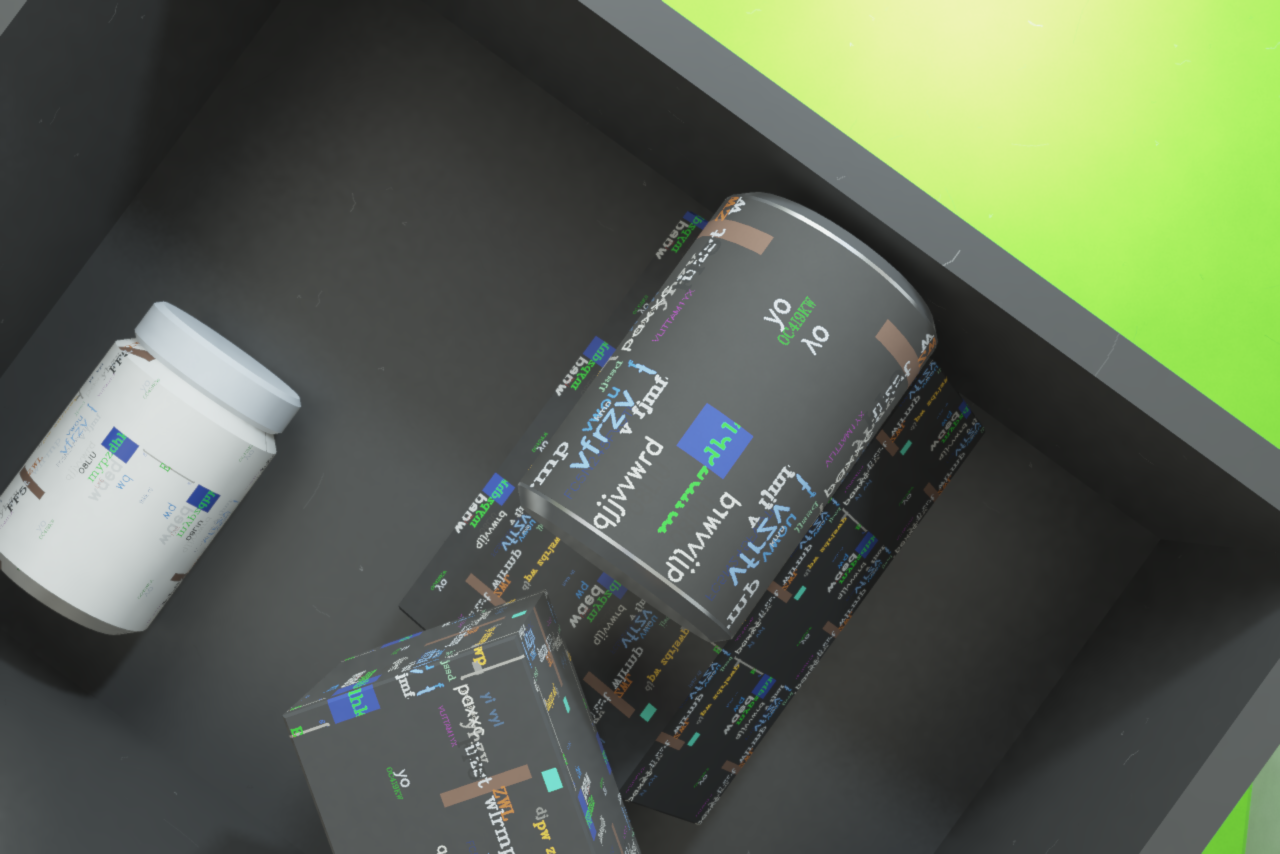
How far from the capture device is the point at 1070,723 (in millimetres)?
583

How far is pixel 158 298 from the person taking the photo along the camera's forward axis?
2.071 ft

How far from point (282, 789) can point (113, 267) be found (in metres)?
0.199

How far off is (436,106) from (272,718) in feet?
0.753

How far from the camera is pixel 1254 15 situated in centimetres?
63.9

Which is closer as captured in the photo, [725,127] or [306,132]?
[725,127]

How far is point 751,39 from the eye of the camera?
0.638m

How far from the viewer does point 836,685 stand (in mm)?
628

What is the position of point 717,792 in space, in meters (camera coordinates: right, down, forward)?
(0.025, 0.120, 0.571)

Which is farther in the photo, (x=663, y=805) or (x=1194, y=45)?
(x=1194, y=45)

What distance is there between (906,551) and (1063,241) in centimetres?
12.7

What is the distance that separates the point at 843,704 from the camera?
0.627 meters

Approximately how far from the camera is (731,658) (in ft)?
1.726

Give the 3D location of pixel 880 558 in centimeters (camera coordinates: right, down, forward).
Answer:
(7.9, 4.3, 56.9)

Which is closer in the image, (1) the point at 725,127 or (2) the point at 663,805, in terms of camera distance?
(1) the point at 725,127

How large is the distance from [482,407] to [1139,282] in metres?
0.244

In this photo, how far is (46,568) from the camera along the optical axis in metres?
0.563

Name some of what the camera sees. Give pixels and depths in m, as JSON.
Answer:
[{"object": "can", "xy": [732, 411], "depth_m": 0.459}]
